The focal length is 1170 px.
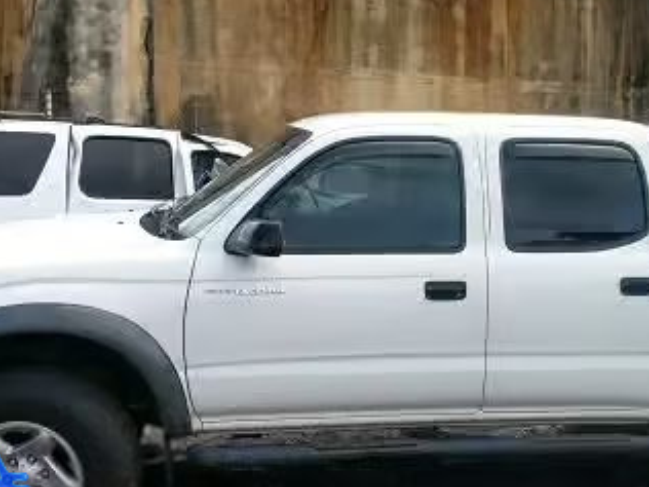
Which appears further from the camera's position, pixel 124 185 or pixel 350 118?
pixel 124 185

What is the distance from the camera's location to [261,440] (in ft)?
16.4

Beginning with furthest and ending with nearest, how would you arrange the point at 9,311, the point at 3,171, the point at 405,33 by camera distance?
1. the point at 405,33
2. the point at 3,171
3. the point at 9,311

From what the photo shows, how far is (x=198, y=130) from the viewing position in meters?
16.6

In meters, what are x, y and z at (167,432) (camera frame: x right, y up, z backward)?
(-0.60, -0.73, -4.63)

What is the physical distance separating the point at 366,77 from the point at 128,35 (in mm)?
3885

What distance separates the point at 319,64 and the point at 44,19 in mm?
3976

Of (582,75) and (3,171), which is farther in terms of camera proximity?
(582,75)

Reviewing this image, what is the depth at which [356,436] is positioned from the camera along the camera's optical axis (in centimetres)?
483

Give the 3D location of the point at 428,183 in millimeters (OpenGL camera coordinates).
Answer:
(432, 248, -4854)

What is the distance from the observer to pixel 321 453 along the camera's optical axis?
15.6 feet

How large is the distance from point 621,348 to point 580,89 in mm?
15998

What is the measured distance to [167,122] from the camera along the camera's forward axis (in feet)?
54.0

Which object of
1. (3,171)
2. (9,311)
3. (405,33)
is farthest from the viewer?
(405,33)

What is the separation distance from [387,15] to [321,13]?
1.18 meters

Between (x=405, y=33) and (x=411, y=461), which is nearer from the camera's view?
(x=411, y=461)

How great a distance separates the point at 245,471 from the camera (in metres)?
5.54

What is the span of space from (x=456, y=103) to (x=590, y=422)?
14.3 metres

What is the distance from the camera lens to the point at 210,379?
4.60 m

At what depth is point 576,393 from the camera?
190 inches

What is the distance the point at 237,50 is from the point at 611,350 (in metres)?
12.7

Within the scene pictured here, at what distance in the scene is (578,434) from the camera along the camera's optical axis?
5.05 m

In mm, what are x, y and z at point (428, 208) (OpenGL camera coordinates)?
(429, 145, -4826)
